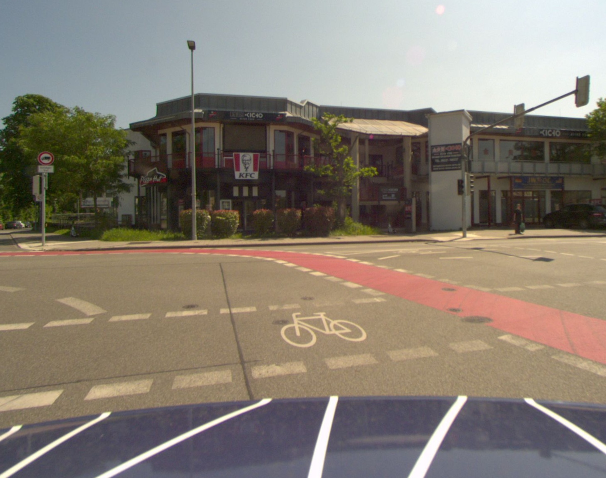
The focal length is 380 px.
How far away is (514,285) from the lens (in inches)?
294

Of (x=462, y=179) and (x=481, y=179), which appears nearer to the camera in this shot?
(x=462, y=179)

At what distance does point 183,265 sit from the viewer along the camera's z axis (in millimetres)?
11040

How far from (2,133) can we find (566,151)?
5269 cm

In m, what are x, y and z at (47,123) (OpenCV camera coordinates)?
(-13.68, -6.30, 21.40)

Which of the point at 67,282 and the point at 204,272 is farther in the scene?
the point at 204,272

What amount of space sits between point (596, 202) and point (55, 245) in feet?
108

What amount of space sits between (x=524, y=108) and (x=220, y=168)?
17.2 metres

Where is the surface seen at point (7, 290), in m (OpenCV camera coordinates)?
(-5.72, 0.98, 8.08)

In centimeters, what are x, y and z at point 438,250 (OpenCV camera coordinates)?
(498, 41, 1342)

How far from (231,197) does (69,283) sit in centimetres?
1634

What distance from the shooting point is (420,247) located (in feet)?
48.4

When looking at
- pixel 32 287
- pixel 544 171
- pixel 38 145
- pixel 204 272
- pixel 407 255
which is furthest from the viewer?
pixel 544 171

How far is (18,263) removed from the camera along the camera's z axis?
487 inches

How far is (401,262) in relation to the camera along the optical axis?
34.3 feet

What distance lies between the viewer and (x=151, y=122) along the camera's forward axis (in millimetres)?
23698

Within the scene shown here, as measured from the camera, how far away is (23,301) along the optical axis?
7.11m

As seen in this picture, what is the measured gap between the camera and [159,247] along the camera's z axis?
53.5 feet

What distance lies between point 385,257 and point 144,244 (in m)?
11.5

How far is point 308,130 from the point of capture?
983 inches

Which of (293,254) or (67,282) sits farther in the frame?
(293,254)

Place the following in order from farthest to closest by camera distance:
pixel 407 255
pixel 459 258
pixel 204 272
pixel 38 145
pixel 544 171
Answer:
pixel 544 171, pixel 38 145, pixel 407 255, pixel 459 258, pixel 204 272

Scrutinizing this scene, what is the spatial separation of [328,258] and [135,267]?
17.9ft
